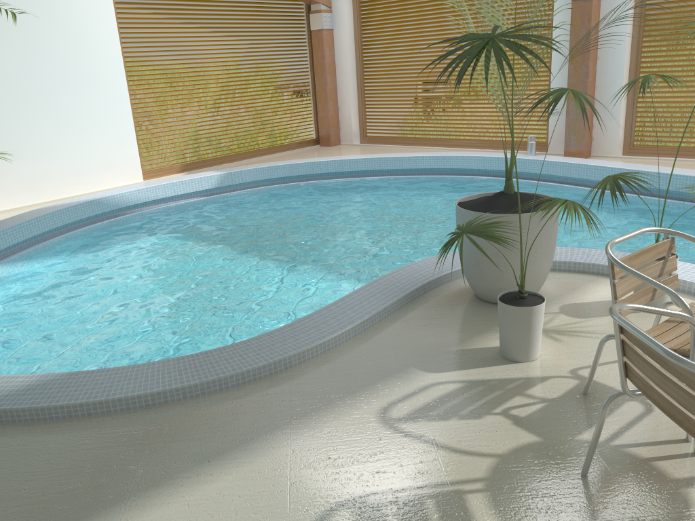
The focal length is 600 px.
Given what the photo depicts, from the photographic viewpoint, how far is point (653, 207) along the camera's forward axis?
7045 millimetres

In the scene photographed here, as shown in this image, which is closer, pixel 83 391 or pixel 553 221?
pixel 83 391

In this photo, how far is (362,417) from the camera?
2.80 meters

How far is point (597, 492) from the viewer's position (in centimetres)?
224

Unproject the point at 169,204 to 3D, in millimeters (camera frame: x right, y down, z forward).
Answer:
(-2624, -825, 8864)

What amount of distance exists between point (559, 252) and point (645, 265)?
1.00 m

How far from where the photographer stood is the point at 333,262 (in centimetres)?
582

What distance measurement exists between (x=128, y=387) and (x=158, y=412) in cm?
22

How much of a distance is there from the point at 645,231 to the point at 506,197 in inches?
42.5

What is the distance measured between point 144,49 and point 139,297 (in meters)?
12.5

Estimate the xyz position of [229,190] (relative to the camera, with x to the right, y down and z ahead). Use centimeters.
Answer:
(-186, -110, 950)

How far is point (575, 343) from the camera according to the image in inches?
133

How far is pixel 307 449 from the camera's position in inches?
102

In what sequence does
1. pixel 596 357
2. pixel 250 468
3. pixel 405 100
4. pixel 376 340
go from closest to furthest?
pixel 250 468, pixel 596 357, pixel 376 340, pixel 405 100

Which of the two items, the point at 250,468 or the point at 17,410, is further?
the point at 17,410

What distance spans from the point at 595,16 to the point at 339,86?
4.98 meters

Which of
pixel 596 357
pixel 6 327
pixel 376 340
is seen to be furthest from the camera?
pixel 6 327

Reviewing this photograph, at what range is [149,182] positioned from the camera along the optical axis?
8.87 meters

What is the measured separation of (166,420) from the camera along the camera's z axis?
2.88m

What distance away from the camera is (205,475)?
2469 mm

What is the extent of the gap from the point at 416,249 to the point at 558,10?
16.6 feet

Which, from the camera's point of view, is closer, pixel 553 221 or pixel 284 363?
pixel 284 363

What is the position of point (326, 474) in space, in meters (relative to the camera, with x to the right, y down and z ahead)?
(-0.08, 0.86, 2.43)
